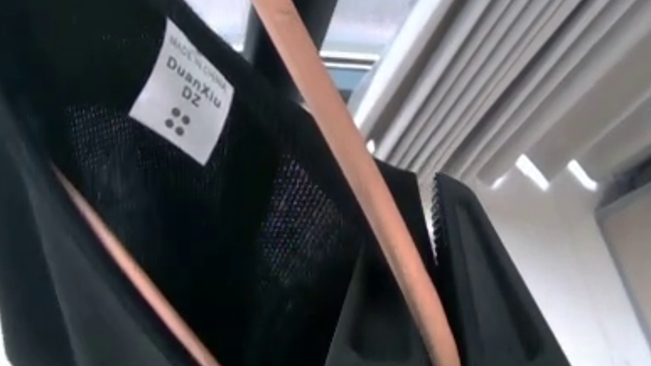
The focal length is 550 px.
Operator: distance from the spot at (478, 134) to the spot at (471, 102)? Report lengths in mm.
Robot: 137 millimetres
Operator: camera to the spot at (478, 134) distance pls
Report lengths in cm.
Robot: 117.0 centimetres
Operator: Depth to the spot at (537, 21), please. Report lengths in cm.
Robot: 88.6 centimetres
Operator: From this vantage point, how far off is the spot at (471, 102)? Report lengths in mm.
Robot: 1052 millimetres
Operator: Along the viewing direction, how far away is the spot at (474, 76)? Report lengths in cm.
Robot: 99.3 centimetres
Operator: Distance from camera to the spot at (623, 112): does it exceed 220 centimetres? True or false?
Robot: false
